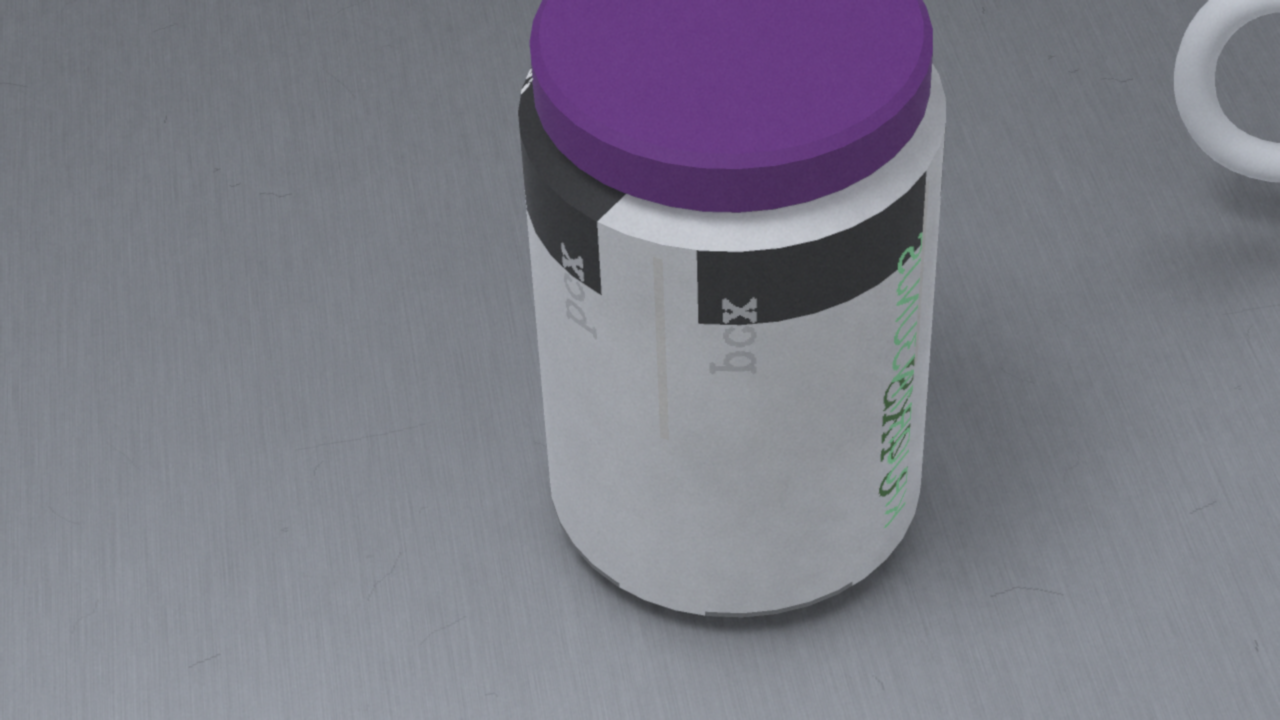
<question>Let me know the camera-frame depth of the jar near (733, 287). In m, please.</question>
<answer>The range from the camera to the jar near (733, 287) is 0.496 m.</answer>
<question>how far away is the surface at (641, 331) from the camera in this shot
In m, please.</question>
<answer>Along the camera's viewing axis, the surface at (641, 331) is 0.511 m out.</answer>
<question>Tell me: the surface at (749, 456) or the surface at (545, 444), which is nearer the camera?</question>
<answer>For the surface at (749, 456) versus the surface at (545, 444), closer to the camera is the surface at (749, 456).</answer>
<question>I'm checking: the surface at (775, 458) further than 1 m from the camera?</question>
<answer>No.</answer>
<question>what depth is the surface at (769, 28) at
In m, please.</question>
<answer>The picture puts the surface at (769, 28) at a depth of 0.505 m.</answer>
